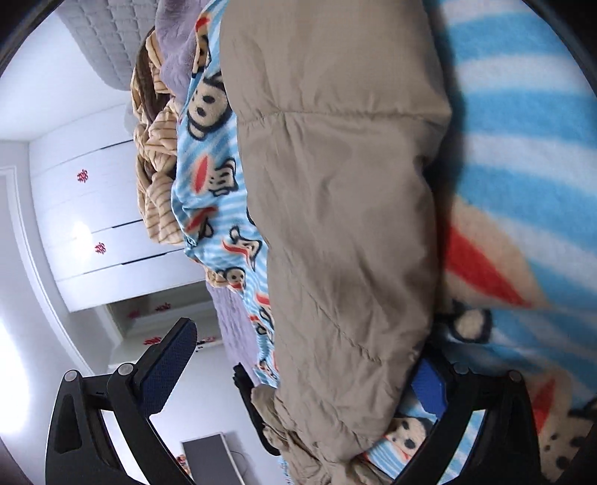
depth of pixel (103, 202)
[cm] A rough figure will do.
156 centimetres

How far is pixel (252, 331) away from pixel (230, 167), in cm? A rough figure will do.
48 centimetres

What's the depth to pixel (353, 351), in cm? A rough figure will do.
10 centimetres

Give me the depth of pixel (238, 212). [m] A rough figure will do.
0.27 metres

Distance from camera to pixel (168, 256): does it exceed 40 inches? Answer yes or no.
yes

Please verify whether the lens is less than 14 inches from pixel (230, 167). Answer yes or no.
yes

